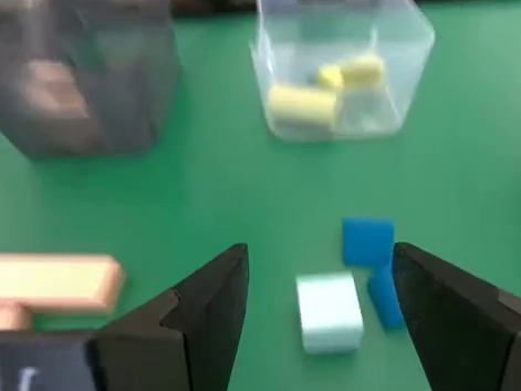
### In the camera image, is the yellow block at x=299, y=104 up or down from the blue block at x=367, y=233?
Up

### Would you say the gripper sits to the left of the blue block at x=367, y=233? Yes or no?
Yes

